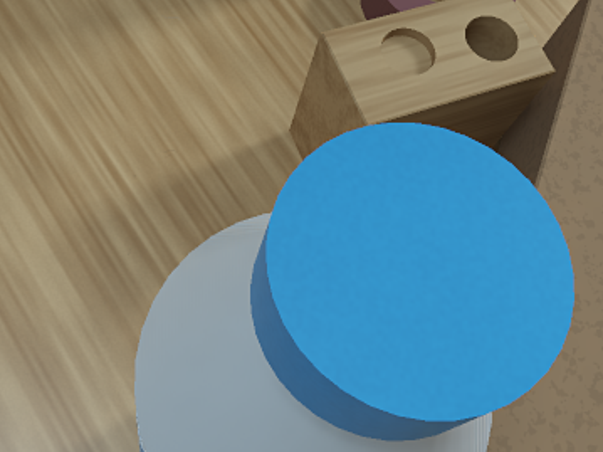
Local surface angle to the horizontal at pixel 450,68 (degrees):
0 deg
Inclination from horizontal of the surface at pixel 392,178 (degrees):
0 deg
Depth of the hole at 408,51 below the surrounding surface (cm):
0.4 cm
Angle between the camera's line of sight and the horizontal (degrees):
65 deg
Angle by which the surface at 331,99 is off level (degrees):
90 deg
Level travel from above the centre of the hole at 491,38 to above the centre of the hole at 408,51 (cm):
2.6 cm
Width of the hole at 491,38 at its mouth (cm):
1.6 cm
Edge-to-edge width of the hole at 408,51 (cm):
1.6 cm
